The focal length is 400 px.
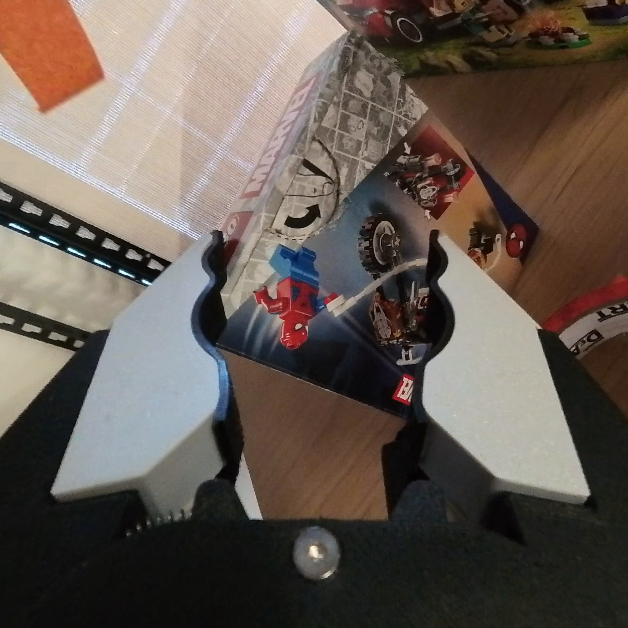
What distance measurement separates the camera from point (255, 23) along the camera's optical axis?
0.458 metres

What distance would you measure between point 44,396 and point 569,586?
0.287 ft

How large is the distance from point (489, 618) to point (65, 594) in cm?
4.8

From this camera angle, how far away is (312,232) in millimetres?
144

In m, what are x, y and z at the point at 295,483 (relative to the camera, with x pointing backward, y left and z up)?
(-0.289, 0.012, -0.111)

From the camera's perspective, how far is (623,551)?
0.182 ft

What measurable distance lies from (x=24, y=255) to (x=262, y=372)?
345 mm

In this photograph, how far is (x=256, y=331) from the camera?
142 mm

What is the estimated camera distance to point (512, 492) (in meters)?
0.063

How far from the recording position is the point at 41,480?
0.067m

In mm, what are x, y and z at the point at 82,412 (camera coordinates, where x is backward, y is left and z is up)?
(-77, 41, -17)

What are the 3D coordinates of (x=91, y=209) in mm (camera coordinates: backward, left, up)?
(-495, 271, 133)

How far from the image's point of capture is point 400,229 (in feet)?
0.532

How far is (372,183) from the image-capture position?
0.494 feet

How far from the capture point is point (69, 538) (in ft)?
0.198

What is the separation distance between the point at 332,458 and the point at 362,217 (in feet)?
0.575
